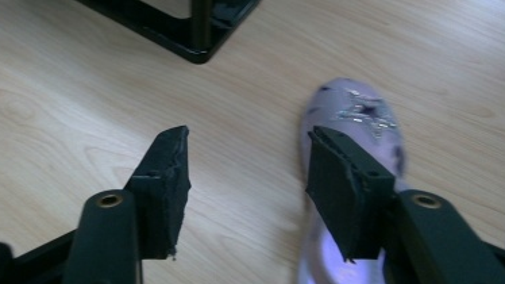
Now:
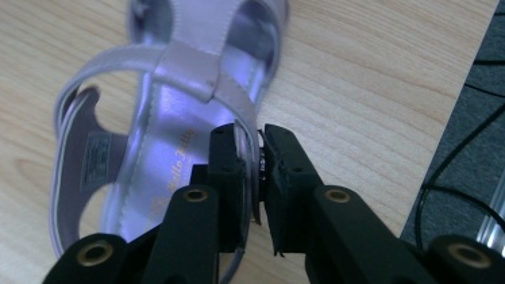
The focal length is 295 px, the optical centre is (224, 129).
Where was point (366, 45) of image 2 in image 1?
[442, 178]
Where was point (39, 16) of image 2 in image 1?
[233, 140]
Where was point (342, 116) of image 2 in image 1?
hidden
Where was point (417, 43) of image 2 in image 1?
[474, 180]
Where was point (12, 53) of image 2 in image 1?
[216, 161]
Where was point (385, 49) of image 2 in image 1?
[455, 181]
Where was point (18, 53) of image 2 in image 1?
[219, 161]
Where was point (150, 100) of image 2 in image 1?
hidden
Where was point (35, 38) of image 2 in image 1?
[231, 153]
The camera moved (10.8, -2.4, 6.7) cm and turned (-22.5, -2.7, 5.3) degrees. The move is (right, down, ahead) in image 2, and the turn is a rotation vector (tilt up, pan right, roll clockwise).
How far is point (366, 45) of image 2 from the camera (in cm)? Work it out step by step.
Match in image 1: (442, 178)
Lens distortion: small
With the camera's turn undone = (442, 178) rotated by (22.5, 2.7, -5.3) degrees = (469, 38)
Parallax in x = 469 - 366 = 103 px
Pixels from centre = 469 - 224 = 245 px
Depth = (focal length × move right - pixels from centre × move ahead) / parallax = (295 × 10.8 - 245 × 6.7) / 103 = (3186 - 1641.5) / 103 = 1544.5 / 103 = 15.0 cm
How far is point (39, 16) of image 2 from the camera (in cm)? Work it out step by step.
Match in image 1: (233, 140)
Lens distortion: small
With the camera's turn undone = (233, 140) rotated by (22.5, 2.7, -5.3) degrees = (244, 18)
Parallax in x = 244 - 39 = 205 px
Pixels from centre = 244 - 224 = 20 px
Depth = (focal length × move right - pixels from centre × move ahead) / parallax = (295 × 10.8 - 20 × 6.7) / 205 = (3186 - 134) / 205 = 3052 / 205 = 14.9 cm
